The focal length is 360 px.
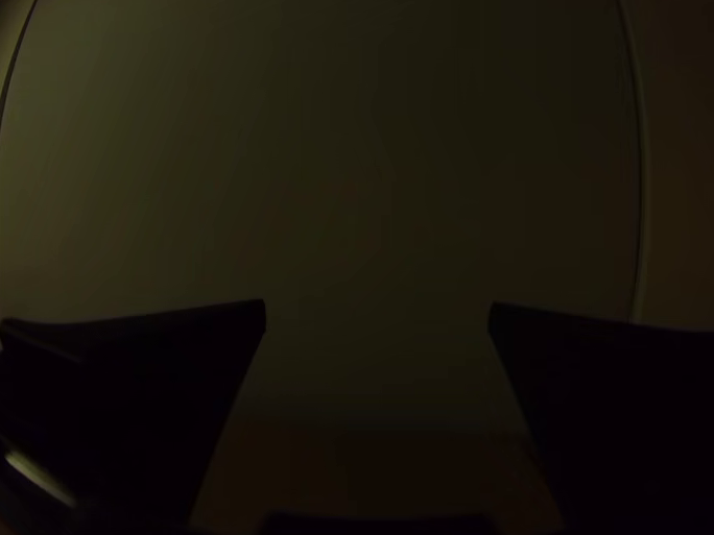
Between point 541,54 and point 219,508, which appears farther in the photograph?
point 541,54

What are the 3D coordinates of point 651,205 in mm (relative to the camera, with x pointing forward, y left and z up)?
(553, -612, 106)

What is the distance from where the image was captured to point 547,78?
0.56m

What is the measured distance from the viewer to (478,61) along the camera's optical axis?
0.56 meters

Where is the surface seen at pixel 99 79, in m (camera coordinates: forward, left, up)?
(0.612, 0.638, 0.423)

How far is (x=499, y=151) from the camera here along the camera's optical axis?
1.912 feet

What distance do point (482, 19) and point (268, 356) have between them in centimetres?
77.6

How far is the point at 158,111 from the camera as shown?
61.0 centimetres

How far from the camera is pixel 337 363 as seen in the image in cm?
64.0

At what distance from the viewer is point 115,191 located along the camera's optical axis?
0.64m

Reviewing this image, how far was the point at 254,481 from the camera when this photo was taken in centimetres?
44.2

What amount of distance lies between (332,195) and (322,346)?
271 millimetres

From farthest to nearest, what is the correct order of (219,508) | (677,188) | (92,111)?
(92,111) > (677,188) > (219,508)

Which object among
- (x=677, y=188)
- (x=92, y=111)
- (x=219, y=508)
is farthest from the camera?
(x=92, y=111)

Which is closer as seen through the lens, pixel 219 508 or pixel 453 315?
pixel 219 508

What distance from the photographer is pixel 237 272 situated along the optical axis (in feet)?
2.10

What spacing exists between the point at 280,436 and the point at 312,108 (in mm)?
588

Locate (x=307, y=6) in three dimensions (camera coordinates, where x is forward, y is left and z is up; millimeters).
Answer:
(563, 107, 506)

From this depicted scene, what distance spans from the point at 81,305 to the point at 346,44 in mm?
837

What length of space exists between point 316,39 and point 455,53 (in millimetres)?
266

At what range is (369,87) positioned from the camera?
0.58 meters

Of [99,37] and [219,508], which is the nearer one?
[219,508]

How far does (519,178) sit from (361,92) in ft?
1.07
